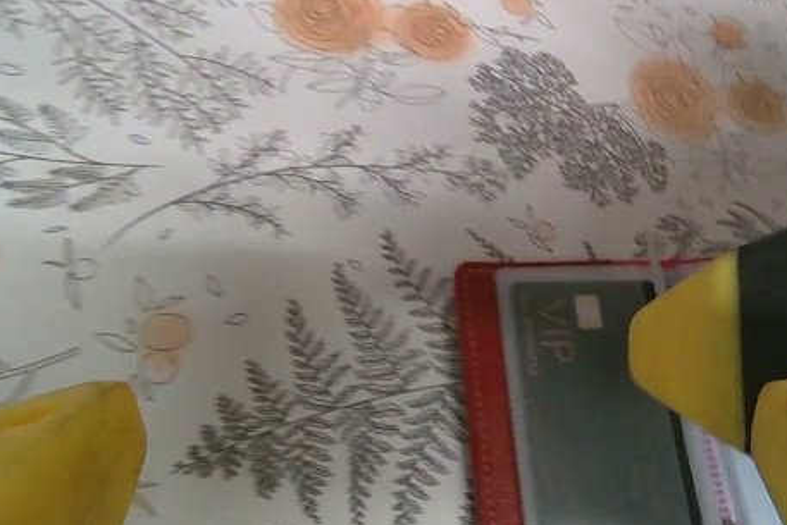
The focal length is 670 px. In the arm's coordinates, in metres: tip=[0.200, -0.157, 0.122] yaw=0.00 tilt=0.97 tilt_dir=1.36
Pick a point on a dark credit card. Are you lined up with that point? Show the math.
Dark credit card: pixel (605, 479)
Where the gripper would land if lowered straight down: (354, 464)
Gap right in the image ≈ 0.072 m
Gap up in the image ≈ -0.004 m
Image right, in the arm's axes = (cos(yaw), sin(yaw)) = (cos(0.00), sin(0.00)) = (1.000, 0.000)
Image up, in the arm's axes = (-sin(yaw), cos(yaw)) = (0.000, 1.000)
Move = gap right · image right + gap up · image up = 0.072 · (1.000, 0.000) + (-0.004) · (0.000, 1.000) = (0.072, -0.004) m
Target = tip + move = (0.200, -0.157) + (0.072, -0.004) = (0.272, -0.161) m
Length of the move = √(0.072² + (-0.004)²) = 0.072 m
Lined up (within 0.02 m)? 0.072 ≥ 0.02, so no
